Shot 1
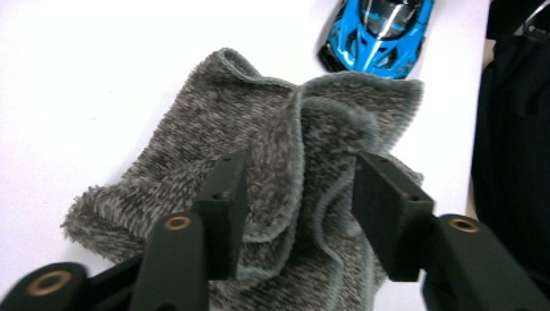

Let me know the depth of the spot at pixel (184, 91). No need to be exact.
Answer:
It's roughly 19 cm from the lens.
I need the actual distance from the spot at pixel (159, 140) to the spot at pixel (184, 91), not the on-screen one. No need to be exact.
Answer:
roughly 4 cm
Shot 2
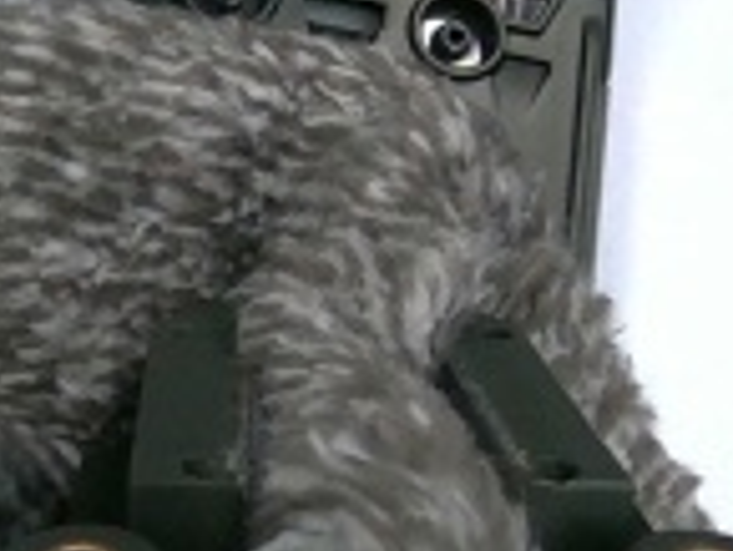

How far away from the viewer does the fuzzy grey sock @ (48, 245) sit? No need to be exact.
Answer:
About 10 cm.
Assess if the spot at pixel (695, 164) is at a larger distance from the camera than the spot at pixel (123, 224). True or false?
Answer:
true
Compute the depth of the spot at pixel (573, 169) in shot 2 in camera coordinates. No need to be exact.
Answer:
14 cm, roughly.
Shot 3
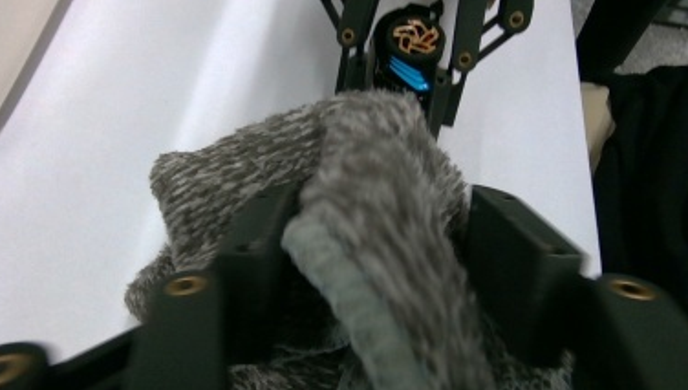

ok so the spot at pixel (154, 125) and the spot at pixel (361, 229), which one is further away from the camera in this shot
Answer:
I think the spot at pixel (154, 125).
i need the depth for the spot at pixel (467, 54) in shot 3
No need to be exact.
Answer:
That's 15 cm.
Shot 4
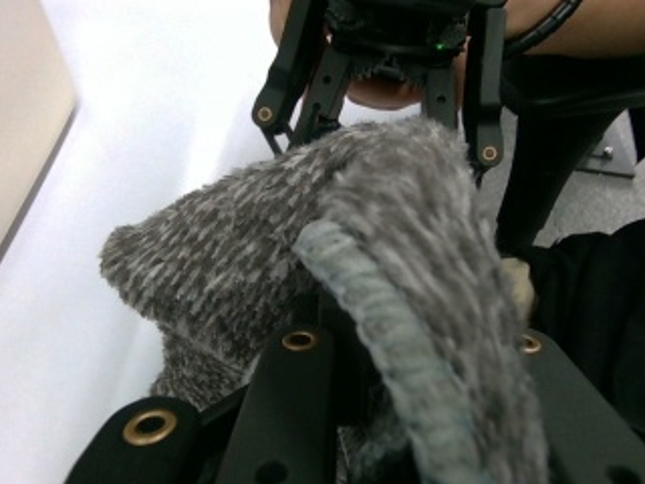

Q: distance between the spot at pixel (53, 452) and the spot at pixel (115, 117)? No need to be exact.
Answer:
23 cm
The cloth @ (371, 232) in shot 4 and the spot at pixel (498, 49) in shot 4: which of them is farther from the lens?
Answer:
I think the spot at pixel (498, 49) in shot 4.
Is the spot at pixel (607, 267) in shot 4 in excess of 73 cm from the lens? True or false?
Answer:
false
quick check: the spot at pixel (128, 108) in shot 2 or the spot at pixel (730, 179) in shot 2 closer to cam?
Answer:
The spot at pixel (128, 108) in shot 2 is nearer.
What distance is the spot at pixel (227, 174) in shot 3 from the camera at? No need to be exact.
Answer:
Around 11 cm.
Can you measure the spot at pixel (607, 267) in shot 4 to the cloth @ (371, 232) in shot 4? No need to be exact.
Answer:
It's about 38 cm.
